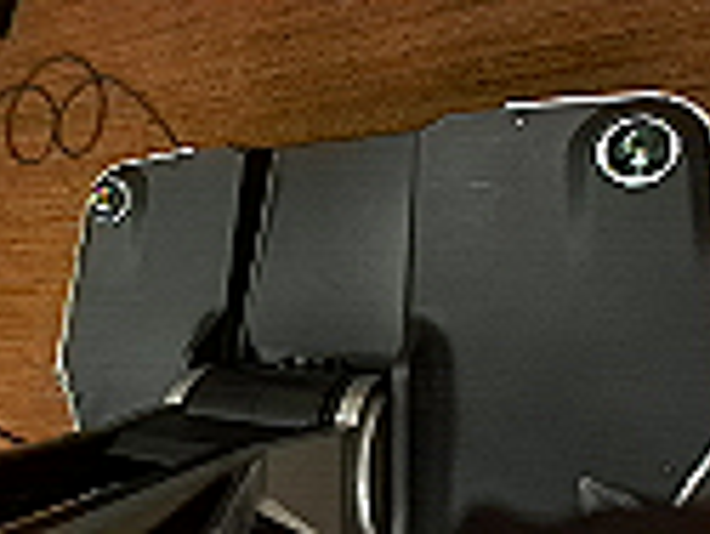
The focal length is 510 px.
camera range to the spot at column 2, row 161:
42.3 inches
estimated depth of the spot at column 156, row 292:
21.8 inches
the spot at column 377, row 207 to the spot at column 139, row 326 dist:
11.4 inches
